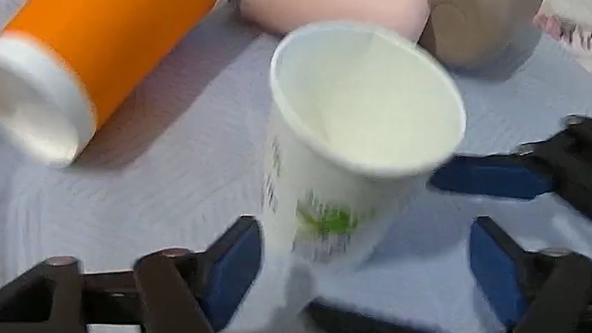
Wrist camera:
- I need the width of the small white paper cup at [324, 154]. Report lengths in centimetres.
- 5.9 centimetres wide.
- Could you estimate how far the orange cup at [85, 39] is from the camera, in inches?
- Its depth is about 7.3 inches.
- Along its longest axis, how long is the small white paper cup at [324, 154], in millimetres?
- Maybe 91 millimetres.
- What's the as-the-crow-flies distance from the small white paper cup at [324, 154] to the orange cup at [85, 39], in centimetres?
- 11.2 centimetres or so.
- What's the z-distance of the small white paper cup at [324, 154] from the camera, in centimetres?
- Estimated at 14.9 centimetres.
